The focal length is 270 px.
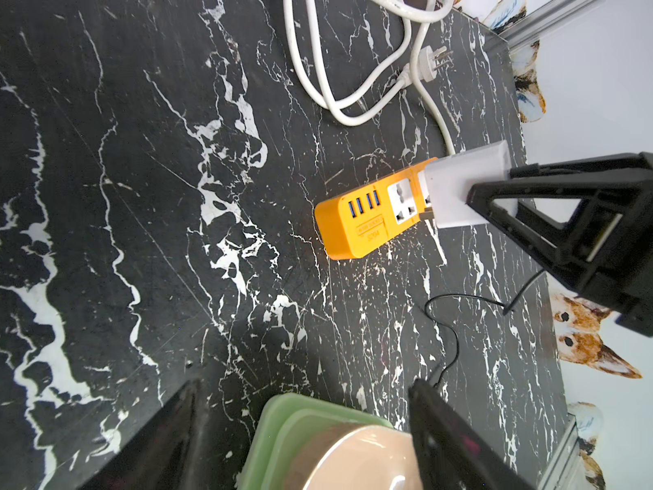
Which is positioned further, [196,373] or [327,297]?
[327,297]

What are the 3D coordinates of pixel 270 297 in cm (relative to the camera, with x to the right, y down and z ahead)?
(-4.3, 3.6, 20.2)

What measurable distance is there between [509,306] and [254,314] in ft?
1.34

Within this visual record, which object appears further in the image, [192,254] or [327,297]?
[327,297]

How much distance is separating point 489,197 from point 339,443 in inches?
6.54

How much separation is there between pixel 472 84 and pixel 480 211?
340mm

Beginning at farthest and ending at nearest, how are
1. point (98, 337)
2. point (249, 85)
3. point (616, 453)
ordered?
point (616, 453)
point (249, 85)
point (98, 337)

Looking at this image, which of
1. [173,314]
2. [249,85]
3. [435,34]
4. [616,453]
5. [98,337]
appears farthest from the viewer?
[616,453]

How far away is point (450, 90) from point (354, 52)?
7.29 inches

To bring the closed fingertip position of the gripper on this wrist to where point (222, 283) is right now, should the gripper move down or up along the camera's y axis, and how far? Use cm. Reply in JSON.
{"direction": "up", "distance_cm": 2.4}

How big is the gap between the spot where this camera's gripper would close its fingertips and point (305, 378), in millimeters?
130

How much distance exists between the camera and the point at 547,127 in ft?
1.83

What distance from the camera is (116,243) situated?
14.5 centimetres

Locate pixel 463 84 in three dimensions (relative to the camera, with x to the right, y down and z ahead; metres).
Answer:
(0.202, -0.223, 0.418)

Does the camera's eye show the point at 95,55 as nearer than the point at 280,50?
Yes

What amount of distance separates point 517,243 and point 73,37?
0.29m

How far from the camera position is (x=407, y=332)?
0.29 m

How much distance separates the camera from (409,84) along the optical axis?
0.31 meters

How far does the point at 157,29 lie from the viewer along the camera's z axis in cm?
16.4

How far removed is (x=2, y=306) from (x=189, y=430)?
0.402 ft

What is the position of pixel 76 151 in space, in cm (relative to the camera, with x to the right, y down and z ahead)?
(-13.4, -4.7, 13.6)

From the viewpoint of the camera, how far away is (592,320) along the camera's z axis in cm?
56.2

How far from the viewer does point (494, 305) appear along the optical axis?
42.1 centimetres

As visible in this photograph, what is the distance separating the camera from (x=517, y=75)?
58.0 cm

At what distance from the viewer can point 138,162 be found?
15.4 centimetres

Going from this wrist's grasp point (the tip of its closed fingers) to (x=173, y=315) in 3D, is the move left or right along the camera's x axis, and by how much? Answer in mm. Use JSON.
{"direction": "left", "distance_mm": 87}

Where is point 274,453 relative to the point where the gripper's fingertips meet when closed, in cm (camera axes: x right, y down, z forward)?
(-2.5, 6.7, 6.7)
